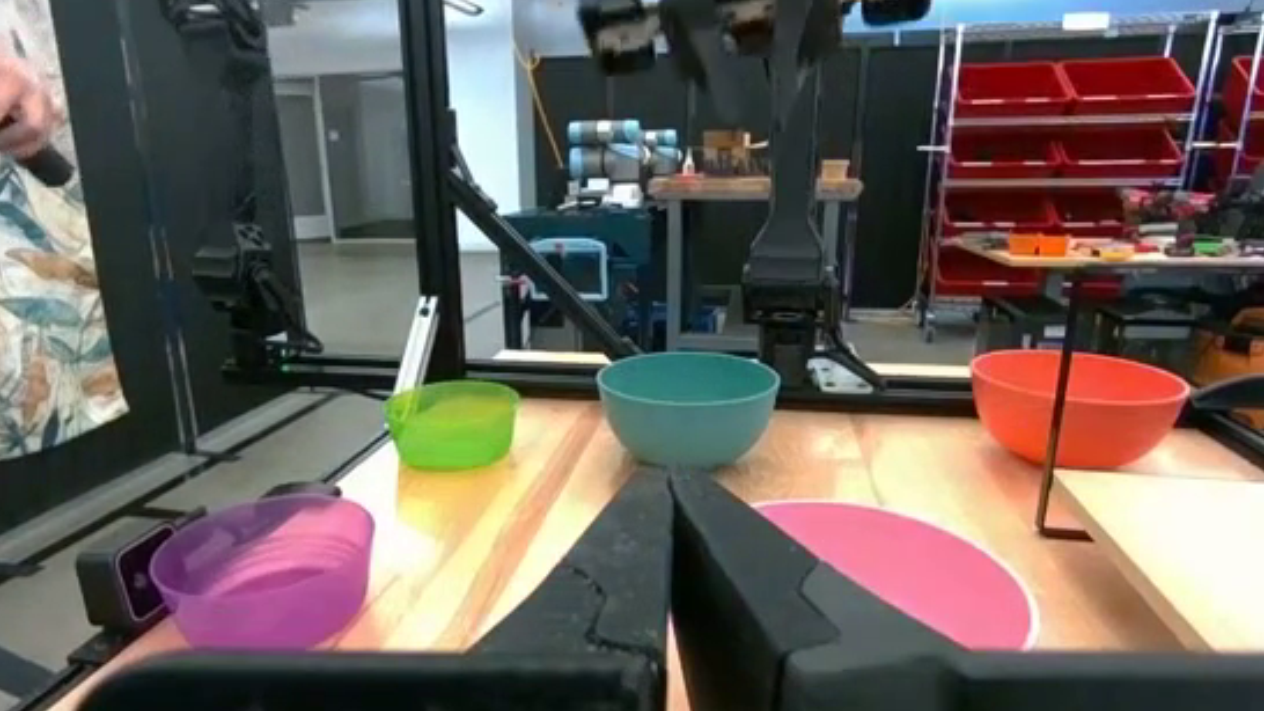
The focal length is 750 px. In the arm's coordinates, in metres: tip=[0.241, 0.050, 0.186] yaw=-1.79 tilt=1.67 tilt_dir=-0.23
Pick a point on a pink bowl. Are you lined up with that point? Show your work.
Pink bowl: pixel (262, 568)
Going straight down, the gripper lands: below the image
Error right in the image: about -0.214 m
Error up in the image: about 0.306 m
Image right, in the arm's axes = (cos(yaw), sin(yaw)) = (cos(-1.79), sin(-1.79)) = (-0.217, -0.976)
Image up, in the arm's axes = (-sin(yaw), cos(yaw)) = (0.976, -0.217)
Move = error right * image right + error up * image up = -0.214 * (-0.217, -0.976) + 0.306 * (0.976, -0.217) = (0.345, 0.142) m
Goal = tip + move = (0.241, 0.050) + (0.345, 0.142) = (0.586, 0.192) m
Length of the move = sqrt(0.345^2 + 0.142^2) = 0.373 m
Lined up (within 0.02 m)? 0.373 >= 0.02, so no
